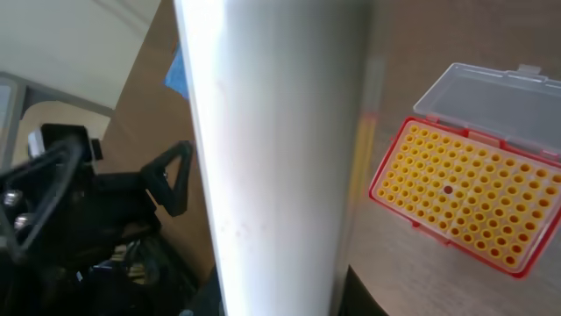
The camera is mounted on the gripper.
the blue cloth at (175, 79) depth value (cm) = 62.7
